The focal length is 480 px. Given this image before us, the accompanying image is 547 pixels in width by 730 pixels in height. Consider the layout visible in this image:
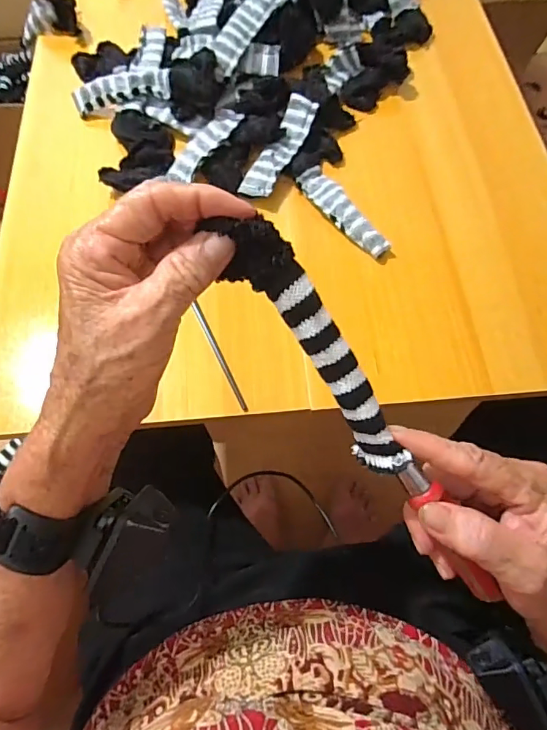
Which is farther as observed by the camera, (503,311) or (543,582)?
(503,311)

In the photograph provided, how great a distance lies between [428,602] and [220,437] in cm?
57.0

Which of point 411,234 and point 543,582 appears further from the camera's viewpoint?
point 411,234

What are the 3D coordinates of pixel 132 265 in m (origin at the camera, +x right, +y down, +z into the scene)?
(-0.067, -0.047, 0.228)

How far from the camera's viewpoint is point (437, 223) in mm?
500

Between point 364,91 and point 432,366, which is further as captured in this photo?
point 364,91

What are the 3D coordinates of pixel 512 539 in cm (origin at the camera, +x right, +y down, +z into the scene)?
(12.0, 8.8, 24.5)

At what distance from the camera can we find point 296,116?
53.0 centimetres

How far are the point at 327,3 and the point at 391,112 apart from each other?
0.147 metres

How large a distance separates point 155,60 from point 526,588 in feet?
2.105

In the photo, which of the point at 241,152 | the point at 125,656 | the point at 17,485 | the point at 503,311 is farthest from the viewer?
the point at 241,152

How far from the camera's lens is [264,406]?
42.0cm

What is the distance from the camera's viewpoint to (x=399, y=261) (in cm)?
48.1

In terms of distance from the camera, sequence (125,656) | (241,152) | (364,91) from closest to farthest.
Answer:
(125,656) < (241,152) < (364,91)

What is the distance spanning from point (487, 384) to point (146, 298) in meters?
0.327

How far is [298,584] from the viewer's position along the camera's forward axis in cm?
46.5

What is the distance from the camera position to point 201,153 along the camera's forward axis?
514 mm

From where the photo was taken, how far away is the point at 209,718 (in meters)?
0.260

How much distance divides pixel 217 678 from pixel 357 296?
334 mm

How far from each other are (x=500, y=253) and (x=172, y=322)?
396 millimetres

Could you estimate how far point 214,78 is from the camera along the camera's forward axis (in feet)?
1.762

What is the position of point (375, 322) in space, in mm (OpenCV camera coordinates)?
(96, -40, 457)

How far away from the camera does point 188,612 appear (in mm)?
420
